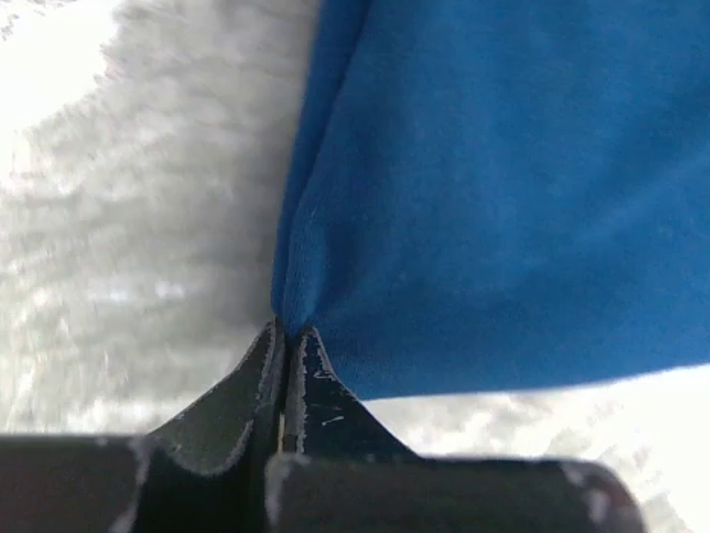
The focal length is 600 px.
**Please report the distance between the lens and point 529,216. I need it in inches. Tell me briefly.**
Relative to the camera, point 529,216 sits at a depth of 6.7 inches.

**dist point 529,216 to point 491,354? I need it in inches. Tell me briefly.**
The straight-line distance between point 529,216 and point 491,354 is 2.0 inches.

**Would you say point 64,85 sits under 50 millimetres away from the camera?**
No

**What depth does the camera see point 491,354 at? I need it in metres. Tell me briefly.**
From where the picture was taken, point 491,354 is about 0.196 metres away.

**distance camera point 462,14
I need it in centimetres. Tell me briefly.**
Point 462,14 is at a depth of 12.9 centimetres.

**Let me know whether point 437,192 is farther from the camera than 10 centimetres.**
Yes

